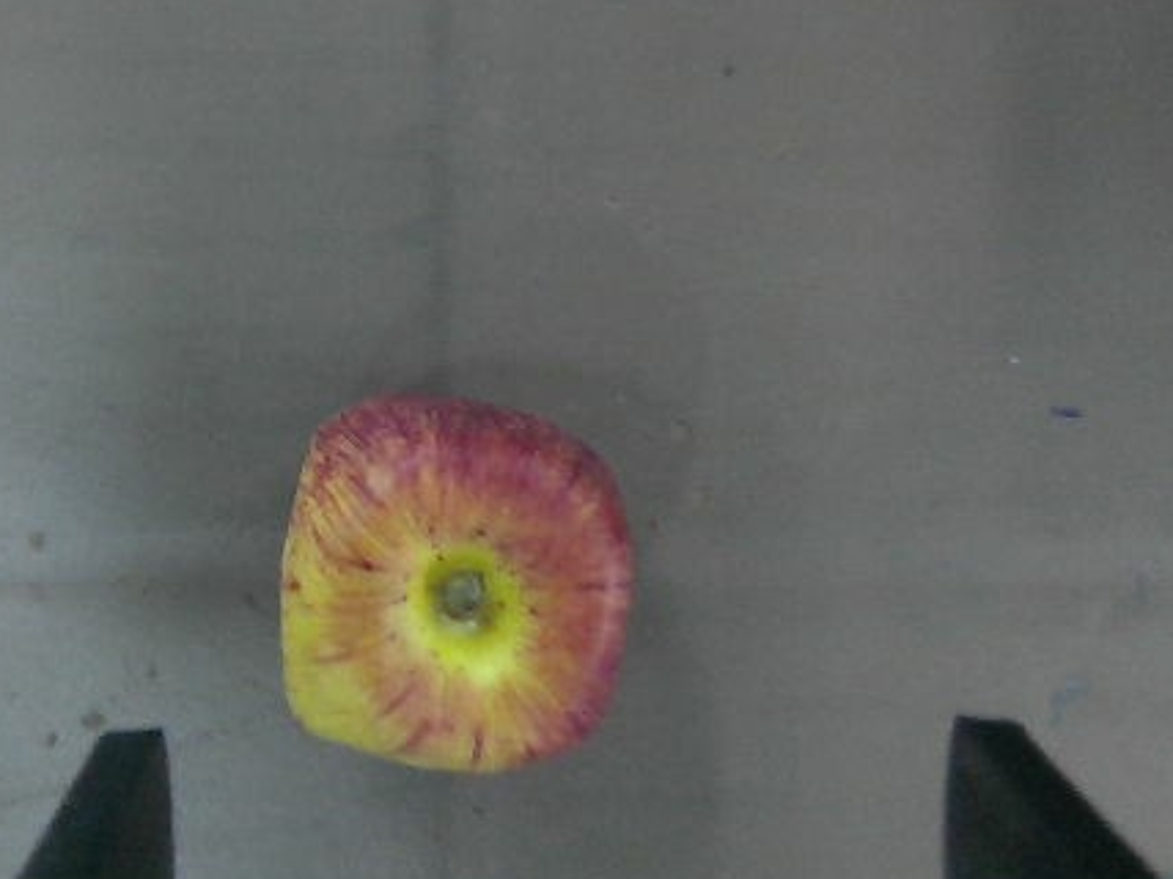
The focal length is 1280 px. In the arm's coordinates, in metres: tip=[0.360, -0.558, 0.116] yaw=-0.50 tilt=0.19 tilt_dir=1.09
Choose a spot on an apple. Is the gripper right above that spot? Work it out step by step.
Apple: at (460, 556)
Spot straight below the gripper: (532, 669)
Offset right in the image ~ -0.011 m
Offset up in the image ~ 0.019 m
Image right, in the arm's axes = (cos(yaw), sin(yaw)) = (cos(-0.50), sin(-0.50)) = (0.878, -0.479)
Image up, in the arm's axes = (-sin(yaw), cos(yaw)) = (0.479, 0.878)
Move = offset right * image right + offset up * image up = -0.011 * (0.878, -0.479) + 0.019 * (0.479, 0.878) = (-0.001, 0.022) m
Goal = tip + move = (0.360, -0.558) + (-0.001, 0.022) = (0.359, -0.536) m
Distance to move = sqrt((-0.001)**2 + 0.022**2) = 0.022 m
Lined up (within 0.02 m)? 0.022 >= 0.02, so no
